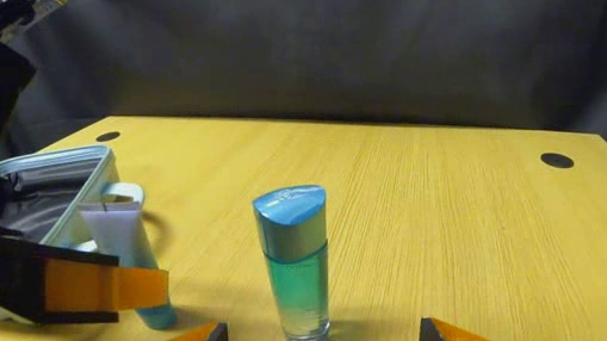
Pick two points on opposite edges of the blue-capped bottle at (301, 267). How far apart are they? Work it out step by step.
Physical size ≈ 3.8 cm
Edge pixels: (268, 269), (327, 266)
Size in the image = √((327 − 268)² + (269 − 266)²) = 59 px
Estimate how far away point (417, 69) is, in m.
0.661
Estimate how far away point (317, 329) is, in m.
0.264
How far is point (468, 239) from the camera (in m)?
0.397
